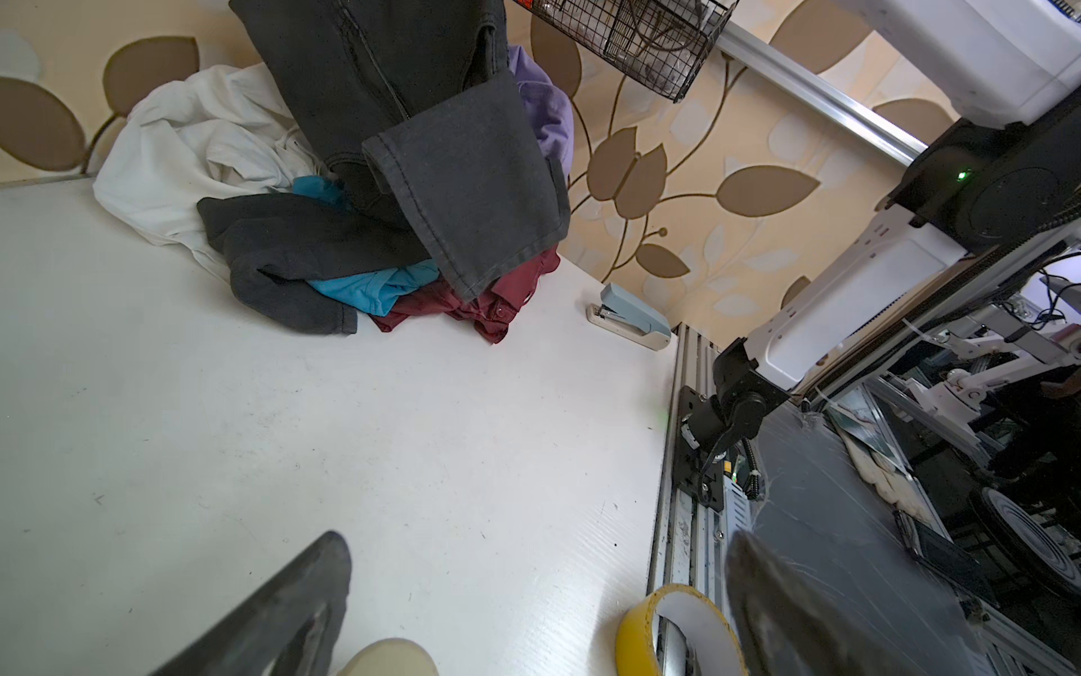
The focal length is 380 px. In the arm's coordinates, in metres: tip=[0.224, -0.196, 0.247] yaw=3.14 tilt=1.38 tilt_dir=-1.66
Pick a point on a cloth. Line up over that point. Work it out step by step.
Cloth: at (493, 308)
Spot straight below the gripper: below the image
Offset right in the image ≈ 0.023 m
Offset up in the image ≈ 0.373 m
Image right, in the arm's axes = (cos(yaw), sin(yaw)) = (cos(3.14), sin(3.14)) = (-1.000, 0.002)
Image up, in the arm's axes = (-sin(yaw), cos(yaw)) = (-0.002, -1.000)
Move = offset right × image right + offset up × image up = 0.023 × (-1.000, 0.002) + 0.373 × (-0.002, -1.000) = (-0.024, -0.373) m
Target = tip + move = (0.224, -0.196) + (-0.024, -0.373) = (0.200, -0.569) m
Length of the move = √((-0.024)² + (-0.373)²) = 0.374 m
Already lined up (within 0.02 m)? 0.374 ≥ 0.02, so no
